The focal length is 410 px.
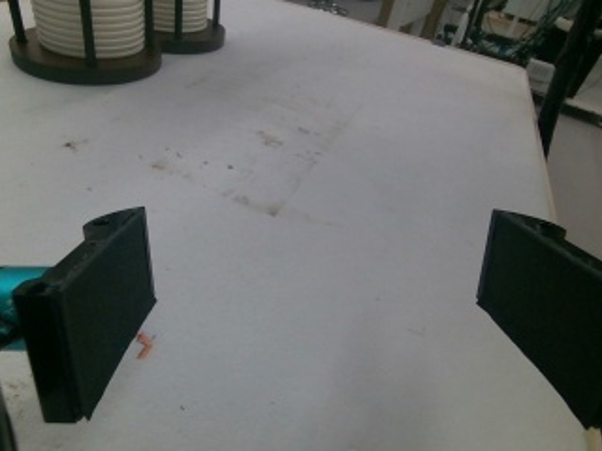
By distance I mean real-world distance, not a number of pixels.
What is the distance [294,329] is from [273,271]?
31 millimetres

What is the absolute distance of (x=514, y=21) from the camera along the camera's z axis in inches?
110.41

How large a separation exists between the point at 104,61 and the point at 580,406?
322 mm

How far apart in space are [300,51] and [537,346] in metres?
0.407

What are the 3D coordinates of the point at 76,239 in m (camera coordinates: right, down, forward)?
(-0.095, 0.006, 0.167)

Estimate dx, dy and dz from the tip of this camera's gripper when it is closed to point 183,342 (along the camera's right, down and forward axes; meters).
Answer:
(-0.044, 0.034, 0.027)

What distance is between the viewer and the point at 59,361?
0.064m

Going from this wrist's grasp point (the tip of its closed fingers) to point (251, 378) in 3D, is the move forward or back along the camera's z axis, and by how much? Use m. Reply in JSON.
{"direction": "forward", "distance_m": 0.022}

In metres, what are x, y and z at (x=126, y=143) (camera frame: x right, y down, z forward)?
(-0.101, -0.047, 0.231)

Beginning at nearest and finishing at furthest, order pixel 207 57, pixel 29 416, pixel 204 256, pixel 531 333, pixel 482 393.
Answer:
pixel 531 333, pixel 29 416, pixel 482 393, pixel 204 256, pixel 207 57

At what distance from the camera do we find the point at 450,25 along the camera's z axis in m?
2.717

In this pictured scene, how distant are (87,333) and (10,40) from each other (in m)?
0.321

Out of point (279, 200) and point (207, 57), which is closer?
point (279, 200)

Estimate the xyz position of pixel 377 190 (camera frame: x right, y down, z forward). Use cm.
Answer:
(4.5, -2.1, 24.4)

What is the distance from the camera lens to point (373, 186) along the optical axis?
0.247m

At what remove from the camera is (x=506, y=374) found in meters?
0.159

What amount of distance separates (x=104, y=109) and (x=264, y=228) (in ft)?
0.479

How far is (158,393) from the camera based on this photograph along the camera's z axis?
4.92 inches

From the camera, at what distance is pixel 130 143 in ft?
0.760

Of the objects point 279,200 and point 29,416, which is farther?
point 279,200

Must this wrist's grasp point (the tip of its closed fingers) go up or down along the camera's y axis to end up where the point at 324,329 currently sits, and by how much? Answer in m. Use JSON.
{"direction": "down", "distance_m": 0.033}

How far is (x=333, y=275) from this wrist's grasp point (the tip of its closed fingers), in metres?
0.071

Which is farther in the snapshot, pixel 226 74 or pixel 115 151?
pixel 226 74

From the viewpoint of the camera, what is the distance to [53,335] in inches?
2.48

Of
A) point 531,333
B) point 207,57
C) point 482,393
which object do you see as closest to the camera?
point 531,333

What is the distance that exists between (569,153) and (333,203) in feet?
7.689

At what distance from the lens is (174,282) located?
0.526ft
